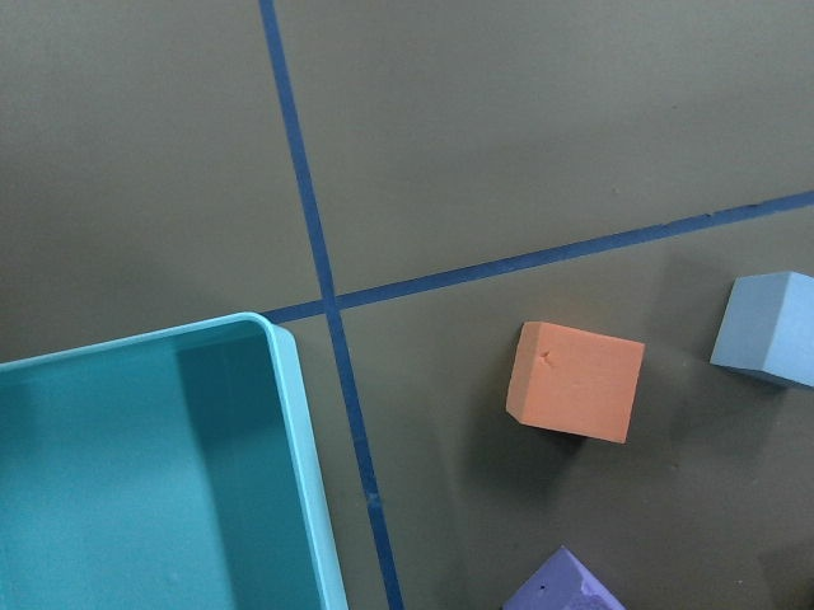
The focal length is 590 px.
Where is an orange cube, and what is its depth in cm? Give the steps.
Pixel: (575, 378)
Edges: (563, 431), (584, 331)
Apparent size = √((584 − 563)² + (431 − 331)²) = 102 px
Physical size ≈ 6.0 cm
Depth = focal length × physical size / apparent size = 590 × 6.0 / 102 = 34.7 cm
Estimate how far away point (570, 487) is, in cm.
40.7
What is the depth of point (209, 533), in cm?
40.3
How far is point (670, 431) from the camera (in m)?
0.407
